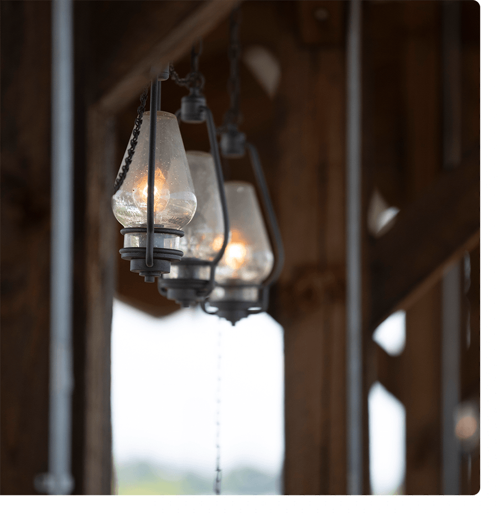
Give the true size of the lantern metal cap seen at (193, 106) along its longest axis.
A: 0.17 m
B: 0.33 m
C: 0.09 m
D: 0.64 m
C
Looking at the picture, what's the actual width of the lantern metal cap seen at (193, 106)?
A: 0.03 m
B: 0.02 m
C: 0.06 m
C
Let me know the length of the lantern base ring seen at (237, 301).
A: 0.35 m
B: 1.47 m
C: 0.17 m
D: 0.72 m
C
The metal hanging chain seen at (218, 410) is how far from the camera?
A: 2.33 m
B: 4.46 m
A
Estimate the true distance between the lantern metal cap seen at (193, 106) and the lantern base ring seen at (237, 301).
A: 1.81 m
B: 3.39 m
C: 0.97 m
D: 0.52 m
D
